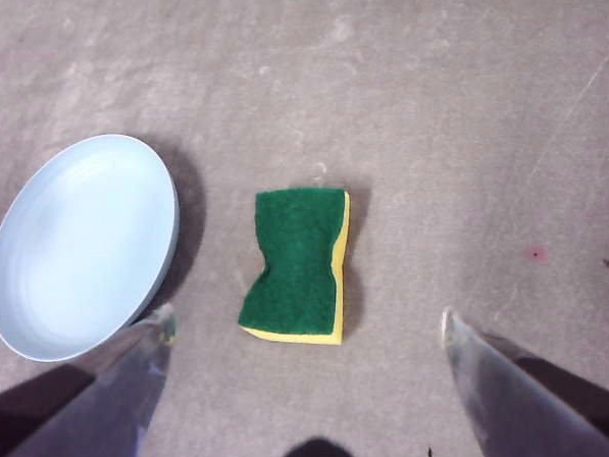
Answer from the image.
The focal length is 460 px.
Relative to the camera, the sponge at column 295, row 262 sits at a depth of 302 millimeters.
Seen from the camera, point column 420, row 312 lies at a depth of 294 millimeters.
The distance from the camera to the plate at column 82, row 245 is 417 millimeters.
